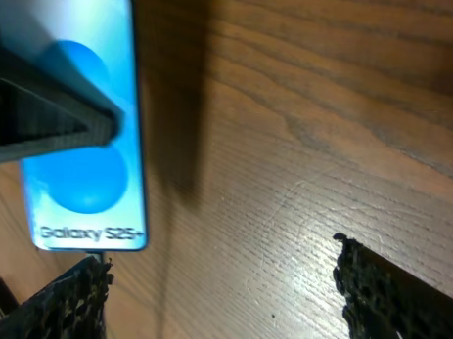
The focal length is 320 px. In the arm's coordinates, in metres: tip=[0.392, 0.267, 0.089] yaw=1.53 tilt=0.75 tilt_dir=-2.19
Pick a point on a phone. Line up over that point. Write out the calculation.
Phone: at (66, 26)
Spot straight below the gripper: (321, 220)
Error right in the picture ≈ -0.102 m
Error up in the picture ≈ 0.100 m
Picture right, in the arm's axes = (cos(yaw), sin(yaw)) = (cos(1.53), sin(1.53)) = (0.041, 0.999)
Picture up, in the arm's axes = (-sin(yaw), cos(yaw)) = (-0.999, 0.041)
Move = error right * picture right + error up * picture up = -0.102 * (0.041, 0.999) + 0.100 * (-0.999, 0.041) = (-0.104, -0.098) m
Goal = tip + move = (0.392, 0.267) + (-0.104, -0.098) = (0.288, 0.169) m
Length of the move = sqrt((-0.104)^2 + (-0.098)^2) = 0.143 m
Lined up before the move (within 0.02 m)? 0.143 >= 0.02, so no
